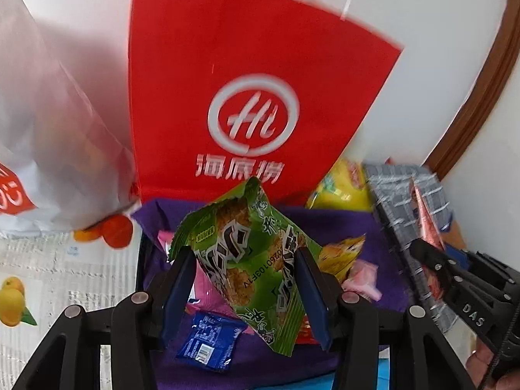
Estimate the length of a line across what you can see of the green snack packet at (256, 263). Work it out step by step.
Actual span ≈ 5.0 cm
Endpoints: (225, 300), (293, 222)
Apparent span = sqrt((293 - 225)^2 + (300 - 222)^2) = 103 px
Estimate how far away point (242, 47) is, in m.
0.152
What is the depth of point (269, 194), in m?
0.288
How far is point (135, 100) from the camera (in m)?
0.171
